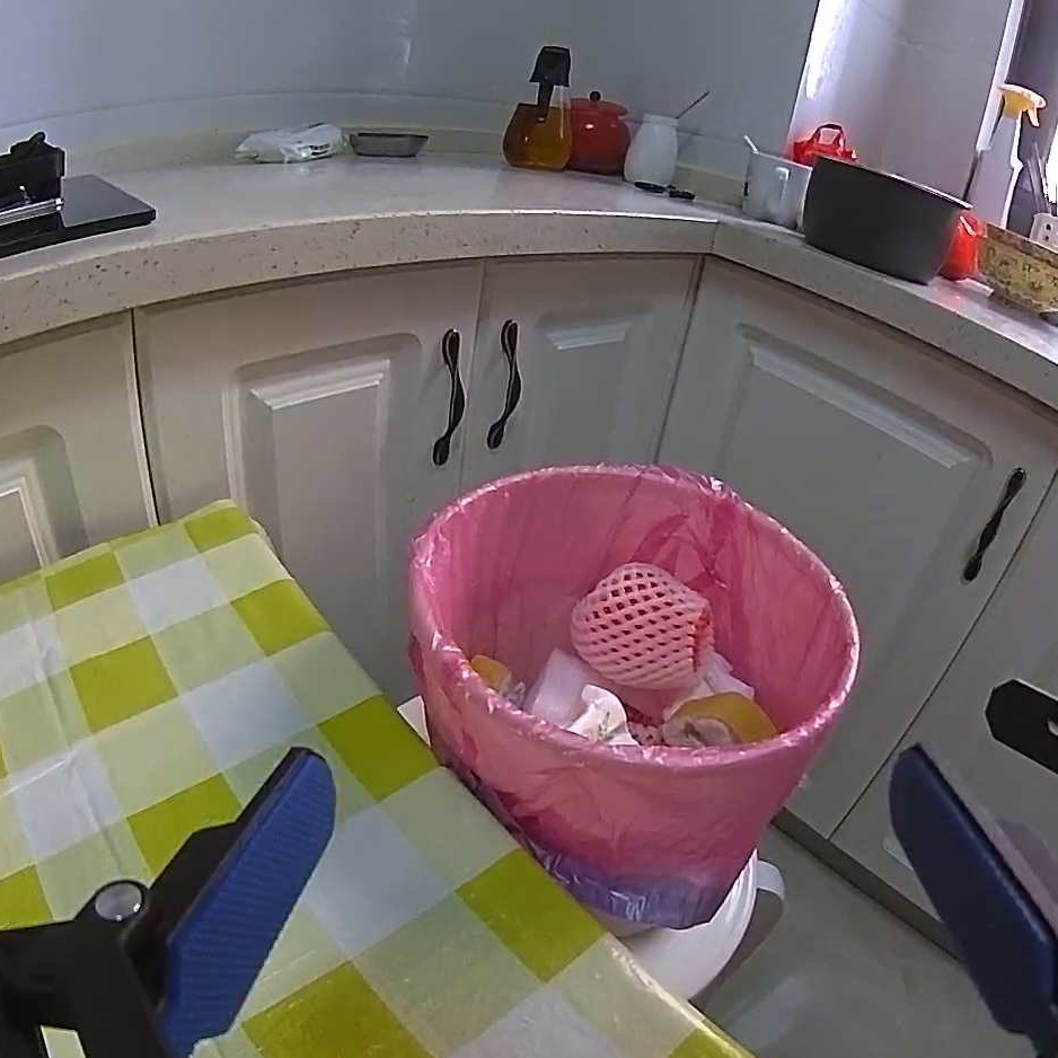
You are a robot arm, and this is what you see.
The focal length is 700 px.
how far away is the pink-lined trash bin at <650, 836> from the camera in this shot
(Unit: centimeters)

The depth is 29.0 centimeters.

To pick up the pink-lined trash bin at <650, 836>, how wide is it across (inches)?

My estimate is 8.6 inches.

